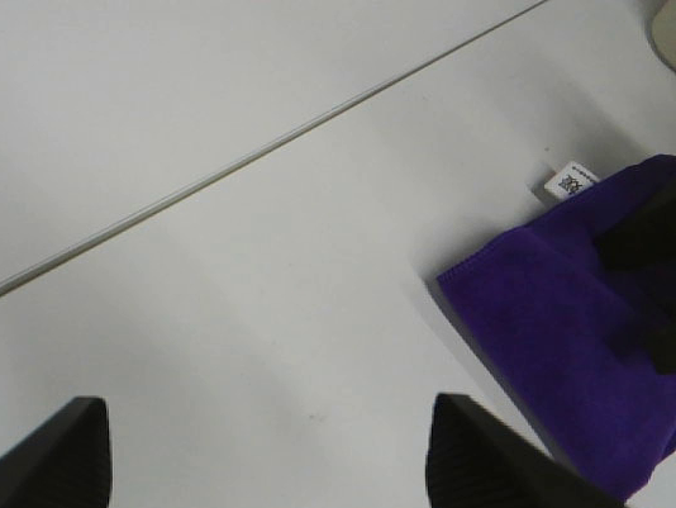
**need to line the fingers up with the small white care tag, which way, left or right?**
right

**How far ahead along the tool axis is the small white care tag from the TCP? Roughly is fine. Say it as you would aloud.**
twenty-eight centimetres

